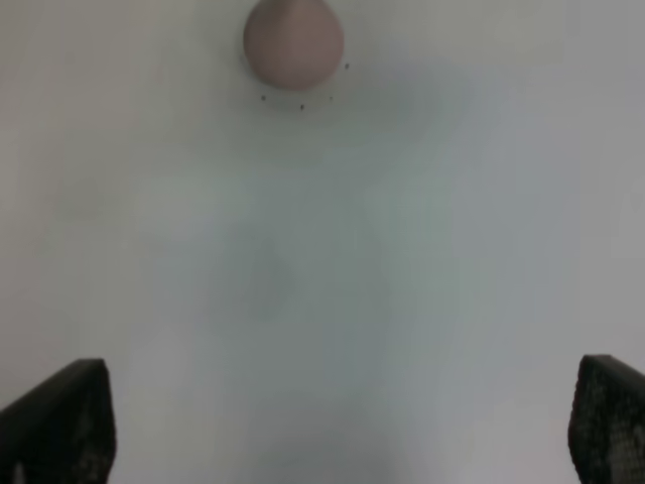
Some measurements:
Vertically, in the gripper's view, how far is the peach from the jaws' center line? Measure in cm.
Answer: 3.9 up
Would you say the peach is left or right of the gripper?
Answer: left
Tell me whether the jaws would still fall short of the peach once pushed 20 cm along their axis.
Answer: Yes.
